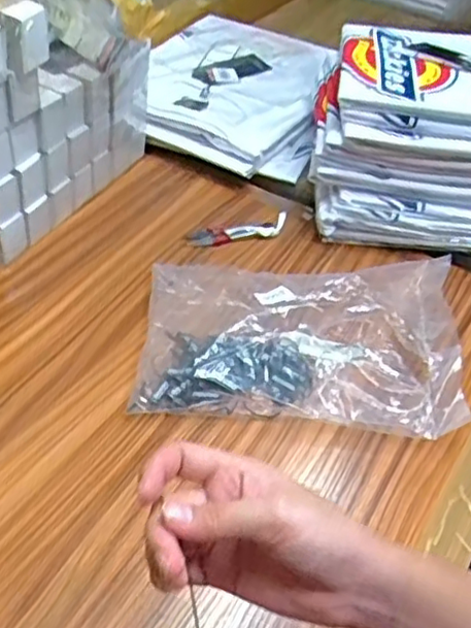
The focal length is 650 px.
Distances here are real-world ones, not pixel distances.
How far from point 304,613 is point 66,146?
21.41 inches

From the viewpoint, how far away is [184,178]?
83.1 centimetres

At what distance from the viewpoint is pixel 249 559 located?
320 mm

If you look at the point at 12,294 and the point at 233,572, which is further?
the point at 12,294

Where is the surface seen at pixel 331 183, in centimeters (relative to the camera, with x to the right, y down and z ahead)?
(10.2, -13.8, 74.2)

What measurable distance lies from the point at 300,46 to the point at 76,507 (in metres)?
0.803

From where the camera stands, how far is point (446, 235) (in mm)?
747

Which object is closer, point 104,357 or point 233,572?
point 233,572

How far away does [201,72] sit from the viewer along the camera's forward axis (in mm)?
972

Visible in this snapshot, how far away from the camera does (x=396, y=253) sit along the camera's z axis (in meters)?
0.763

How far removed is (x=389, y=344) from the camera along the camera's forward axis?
0.594 m

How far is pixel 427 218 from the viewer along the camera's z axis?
74.3cm

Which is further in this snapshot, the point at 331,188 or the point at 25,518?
the point at 331,188

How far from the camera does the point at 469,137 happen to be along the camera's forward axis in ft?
2.295

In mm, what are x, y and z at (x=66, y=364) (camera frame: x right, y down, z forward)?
(-152, 45, 576)

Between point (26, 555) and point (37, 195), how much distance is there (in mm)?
380

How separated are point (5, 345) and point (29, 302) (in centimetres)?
5.8

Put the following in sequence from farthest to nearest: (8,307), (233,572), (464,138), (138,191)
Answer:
(138,191) → (464,138) → (8,307) → (233,572)

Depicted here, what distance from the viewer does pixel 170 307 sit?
0.638 m

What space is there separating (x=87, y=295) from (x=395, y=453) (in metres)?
0.328

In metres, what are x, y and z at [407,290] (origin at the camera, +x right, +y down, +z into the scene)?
(0.164, -0.020, 0.651)

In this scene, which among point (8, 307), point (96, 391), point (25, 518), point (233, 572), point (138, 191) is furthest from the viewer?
point (138, 191)

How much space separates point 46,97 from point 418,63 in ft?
1.359
